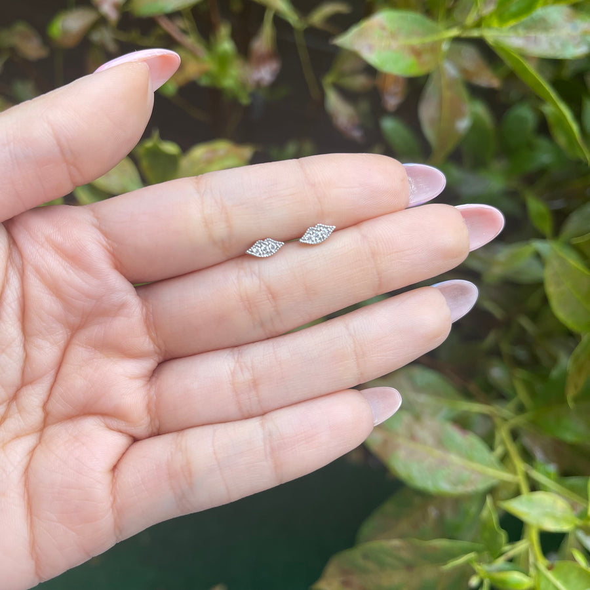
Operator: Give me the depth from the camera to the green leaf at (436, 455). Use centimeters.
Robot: I'd say 26.3cm.
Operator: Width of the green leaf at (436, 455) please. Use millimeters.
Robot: Roughly 23mm.
